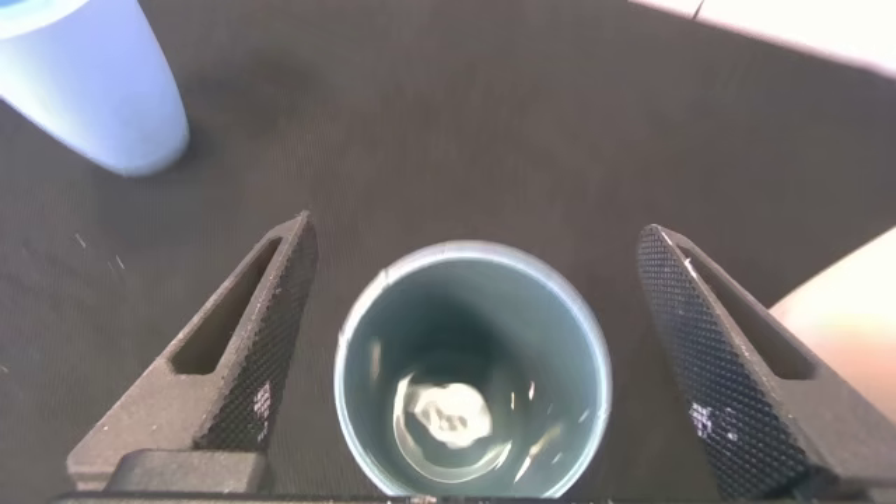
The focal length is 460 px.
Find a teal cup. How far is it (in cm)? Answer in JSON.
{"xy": [473, 370], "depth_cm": 21.2}
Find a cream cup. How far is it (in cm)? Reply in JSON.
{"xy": [849, 303], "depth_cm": 15.1}
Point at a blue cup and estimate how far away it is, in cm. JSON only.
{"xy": [91, 77], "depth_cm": 19.7}
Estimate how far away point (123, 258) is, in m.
0.235
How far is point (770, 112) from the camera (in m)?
0.307
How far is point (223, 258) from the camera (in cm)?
23.7
